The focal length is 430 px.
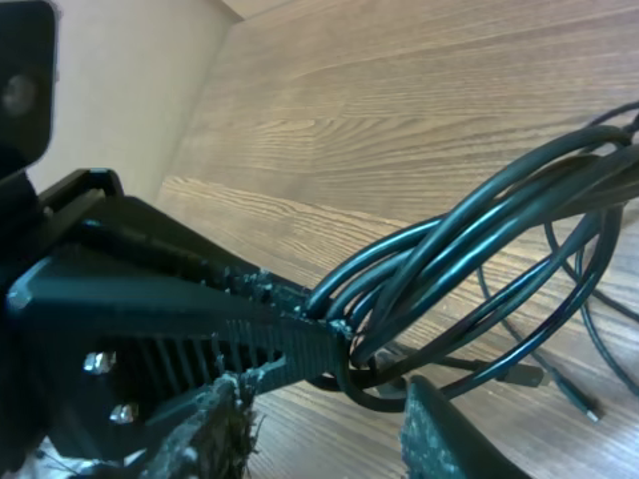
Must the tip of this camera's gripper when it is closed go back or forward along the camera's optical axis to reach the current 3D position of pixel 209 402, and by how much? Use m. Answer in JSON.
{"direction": "back", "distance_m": 0.018}

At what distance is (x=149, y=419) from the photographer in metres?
0.12

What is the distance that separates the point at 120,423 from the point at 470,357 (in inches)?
11.51

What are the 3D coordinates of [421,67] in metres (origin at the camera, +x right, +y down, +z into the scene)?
(0.119, -0.201, 0.498)

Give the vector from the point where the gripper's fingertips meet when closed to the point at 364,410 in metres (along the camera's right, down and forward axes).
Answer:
(0.039, 0.126, 0.307)

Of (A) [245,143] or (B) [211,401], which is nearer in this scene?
(B) [211,401]

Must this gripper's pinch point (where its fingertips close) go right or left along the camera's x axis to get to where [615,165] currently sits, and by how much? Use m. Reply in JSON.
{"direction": "right", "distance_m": 0.071}

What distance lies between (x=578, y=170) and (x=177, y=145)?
965 mm

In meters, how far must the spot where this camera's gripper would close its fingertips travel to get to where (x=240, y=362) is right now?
0.04

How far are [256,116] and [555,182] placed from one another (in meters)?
0.70

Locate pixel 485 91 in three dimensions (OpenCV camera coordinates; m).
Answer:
(0.166, -0.148, 0.423)

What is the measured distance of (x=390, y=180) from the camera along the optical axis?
1.554 feet

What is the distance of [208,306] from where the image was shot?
109 mm

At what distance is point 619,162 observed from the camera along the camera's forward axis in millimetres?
105

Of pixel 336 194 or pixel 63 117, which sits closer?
pixel 336 194

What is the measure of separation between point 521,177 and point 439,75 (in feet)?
1.35

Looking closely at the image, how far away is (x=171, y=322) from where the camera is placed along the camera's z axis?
0.348ft

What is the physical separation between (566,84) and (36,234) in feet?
1.32

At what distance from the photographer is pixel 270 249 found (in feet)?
1.94

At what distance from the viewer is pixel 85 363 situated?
107 millimetres

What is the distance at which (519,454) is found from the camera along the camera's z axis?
0.30 meters

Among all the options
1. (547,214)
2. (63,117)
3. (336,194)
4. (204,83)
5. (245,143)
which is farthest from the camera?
(204,83)

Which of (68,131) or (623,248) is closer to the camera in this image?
(623,248)

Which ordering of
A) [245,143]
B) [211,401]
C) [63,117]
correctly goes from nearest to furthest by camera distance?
[211,401]
[245,143]
[63,117]

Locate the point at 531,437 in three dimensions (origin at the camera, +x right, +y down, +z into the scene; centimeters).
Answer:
(15.0, 13.9, 29.8)

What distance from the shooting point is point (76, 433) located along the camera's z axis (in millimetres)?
118

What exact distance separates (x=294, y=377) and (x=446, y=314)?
28.0 centimetres
